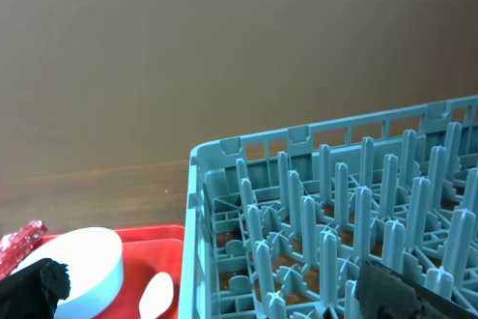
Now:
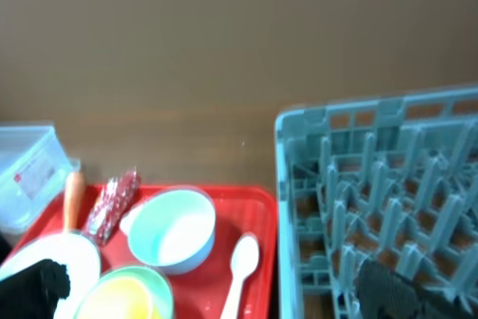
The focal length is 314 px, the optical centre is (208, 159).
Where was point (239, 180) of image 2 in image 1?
[159, 223]
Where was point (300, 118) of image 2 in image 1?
[217, 149]
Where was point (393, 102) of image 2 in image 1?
[301, 130]
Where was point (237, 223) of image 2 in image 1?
[151, 263]
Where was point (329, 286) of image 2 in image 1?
[253, 311]
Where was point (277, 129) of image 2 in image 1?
[191, 157]
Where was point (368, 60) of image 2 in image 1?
[280, 111]
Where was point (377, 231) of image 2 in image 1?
[300, 249]
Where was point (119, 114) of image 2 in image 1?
[38, 177]
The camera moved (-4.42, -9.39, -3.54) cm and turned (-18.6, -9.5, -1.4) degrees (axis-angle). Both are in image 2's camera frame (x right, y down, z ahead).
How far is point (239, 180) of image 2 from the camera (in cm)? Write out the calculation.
In image 1: (159, 223)
Lens distortion: small
With the camera's turn undone = (159, 223) rotated by (18.6, 9.5, 1.4) degrees = (212, 119)
Disparity in y = 119 − 180 = -61 px
Pixels from centre = 119 − 159 = -40 px
Depth = (focal length × move down − pixels from centre × move ahead) ÷ disparity = (314 × (-9.39) − (-40) × (-3.54)) ÷ (-61) = (-2948.46 − 141.6) ÷ (-61) = -3090.06 ÷ (-61) = 50.7 cm
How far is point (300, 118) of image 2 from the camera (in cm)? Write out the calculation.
In image 1: (217, 149)
Lens distortion: small
With the camera's turn undone = (217, 149) rotated by (18.6, 9.5, 1.4) degrees = (274, 41)
Disparity in y = 41 − 118 = -77 px
Pixels from centre = 41 − 159 = -118 px
Depth = (focal length × move down − pixels from centre × move ahead) ÷ disparity = (314 × (-9.39) − (-118) × (-3.54)) ÷ (-77) = (-2948.46 − 417.72) ÷ (-77) = -3366.18 ÷ (-77) = 43.7 cm
